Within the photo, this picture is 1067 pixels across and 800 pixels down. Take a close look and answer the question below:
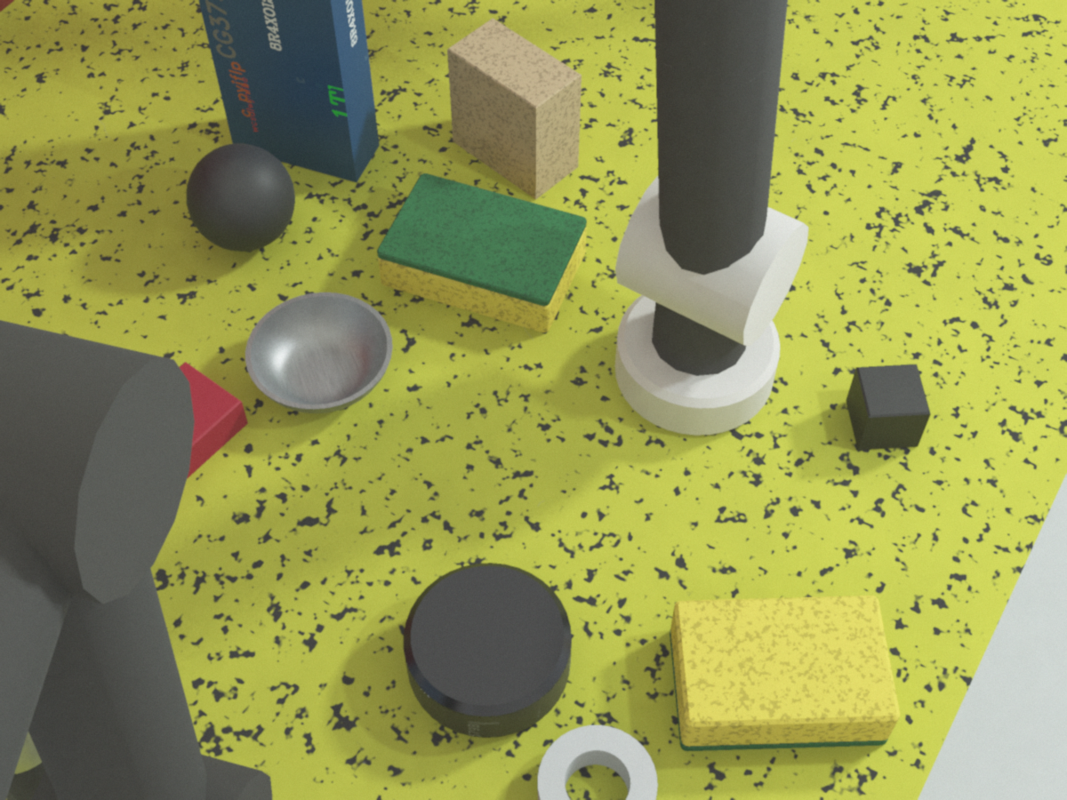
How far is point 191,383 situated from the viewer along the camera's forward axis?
823 millimetres

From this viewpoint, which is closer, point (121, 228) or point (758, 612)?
point (758, 612)

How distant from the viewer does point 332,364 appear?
856 mm

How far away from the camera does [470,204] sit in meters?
0.892

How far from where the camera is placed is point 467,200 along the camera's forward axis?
2.932ft

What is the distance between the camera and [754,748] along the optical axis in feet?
2.358

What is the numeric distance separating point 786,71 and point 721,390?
312 mm

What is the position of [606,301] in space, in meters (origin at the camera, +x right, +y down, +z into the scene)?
(0.045, -0.061, 0.889)

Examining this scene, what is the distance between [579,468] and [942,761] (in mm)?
734

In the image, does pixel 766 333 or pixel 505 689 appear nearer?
pixel 505 689

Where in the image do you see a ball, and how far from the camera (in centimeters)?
[240, 197], 86.1 centimeters

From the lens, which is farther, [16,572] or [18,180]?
[18,180]

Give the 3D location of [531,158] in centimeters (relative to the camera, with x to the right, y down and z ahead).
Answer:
(-0.1, -15.3, 91.0)

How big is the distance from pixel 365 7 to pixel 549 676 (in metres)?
0.559

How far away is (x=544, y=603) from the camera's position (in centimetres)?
73.0

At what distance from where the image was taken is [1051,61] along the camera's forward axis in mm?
1015

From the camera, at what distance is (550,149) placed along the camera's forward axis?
91.4 cm

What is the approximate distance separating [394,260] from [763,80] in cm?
32.2

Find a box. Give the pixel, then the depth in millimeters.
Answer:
(515, 108), 888 millimeters
